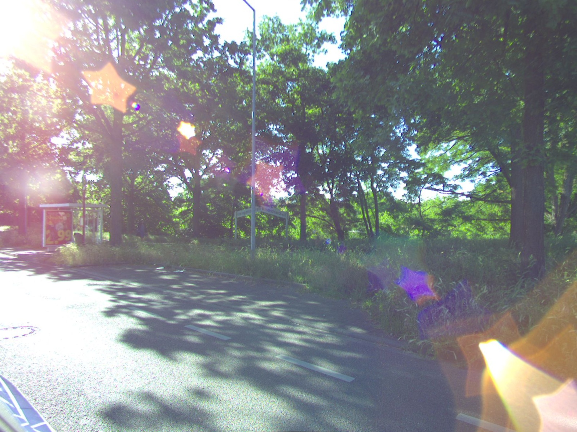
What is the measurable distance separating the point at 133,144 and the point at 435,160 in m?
19.5

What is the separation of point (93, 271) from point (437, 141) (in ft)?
38.1

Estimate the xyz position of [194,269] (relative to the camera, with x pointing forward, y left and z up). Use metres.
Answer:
(11.03, 2.86, -1.60)

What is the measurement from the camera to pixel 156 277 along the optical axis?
10249mm

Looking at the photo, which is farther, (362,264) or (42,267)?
(42,267)

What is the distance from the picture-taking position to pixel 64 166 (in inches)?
946

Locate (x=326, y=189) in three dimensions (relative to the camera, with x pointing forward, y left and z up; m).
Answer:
(24.16, -2.55, 1.71)

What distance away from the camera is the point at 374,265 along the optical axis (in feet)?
23.5

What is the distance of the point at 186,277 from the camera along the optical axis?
10.4 metres

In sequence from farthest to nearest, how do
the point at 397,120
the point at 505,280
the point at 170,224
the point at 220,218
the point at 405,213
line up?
the point at 170,224, the point at 220,218, the point at 405,213, the point at 505,280, the point at 397,120

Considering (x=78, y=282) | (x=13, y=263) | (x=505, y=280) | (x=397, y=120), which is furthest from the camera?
(x=13, y=263)

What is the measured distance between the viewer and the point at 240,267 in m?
10.1

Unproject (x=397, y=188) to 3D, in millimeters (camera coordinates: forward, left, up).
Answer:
(20907, -6394, 1582)

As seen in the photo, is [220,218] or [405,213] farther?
[220,218]

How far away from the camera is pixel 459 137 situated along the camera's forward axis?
2233 cm

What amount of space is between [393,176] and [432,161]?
5256 millimetres

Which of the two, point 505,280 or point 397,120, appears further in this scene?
point 505,280

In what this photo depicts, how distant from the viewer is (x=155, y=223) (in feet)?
118

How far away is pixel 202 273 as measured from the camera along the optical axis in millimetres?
10667

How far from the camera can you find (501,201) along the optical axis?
20.7 m

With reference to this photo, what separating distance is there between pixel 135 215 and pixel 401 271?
34.9 meters

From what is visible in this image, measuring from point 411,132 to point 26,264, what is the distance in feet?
50.2

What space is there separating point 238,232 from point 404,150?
59.6ft
